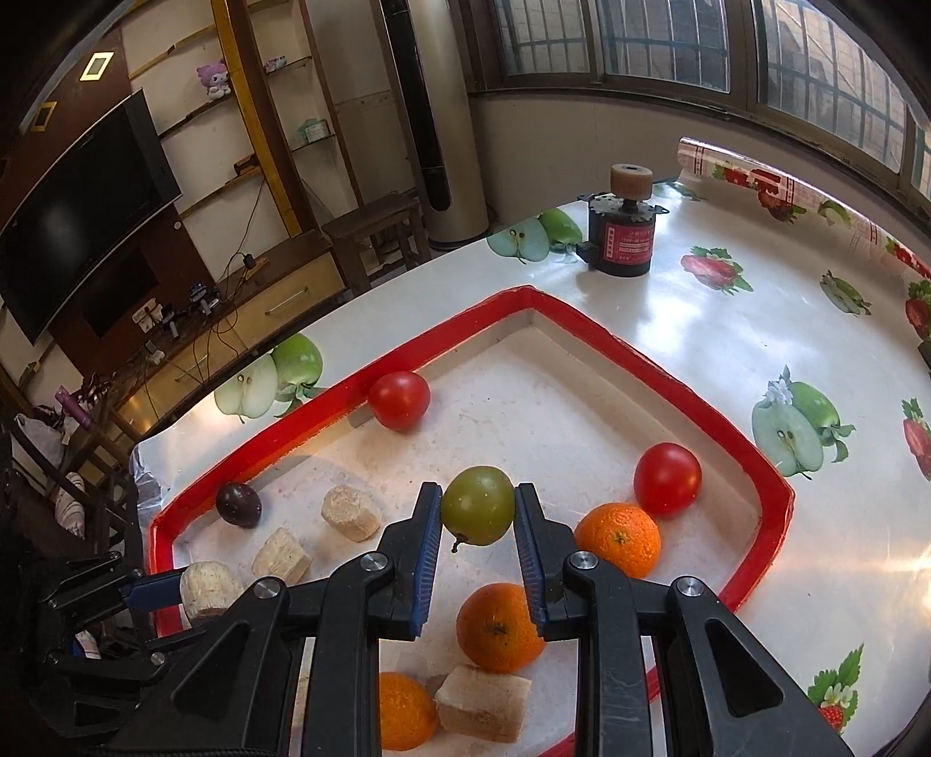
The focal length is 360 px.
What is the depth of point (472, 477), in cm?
12.1
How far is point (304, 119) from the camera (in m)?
1.247
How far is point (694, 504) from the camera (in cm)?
14.6
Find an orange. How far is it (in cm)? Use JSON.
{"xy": [496, 632], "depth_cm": 10.4}
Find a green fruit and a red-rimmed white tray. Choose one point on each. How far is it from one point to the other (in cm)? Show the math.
Green fruit: at (476, 508), depth ≈ 11.4 cm
Red-rimmed white tray: at (567, 382), depth ≈ 20.5 cm
Offset across the image ≈ 7.1 cm
Depth offset = 20.5 - 11.4 = 9.1 cm
Straight-line distance = √(offset across the image² + depth offset²) = √(7.1² + 9.1²) = 11.5 cm
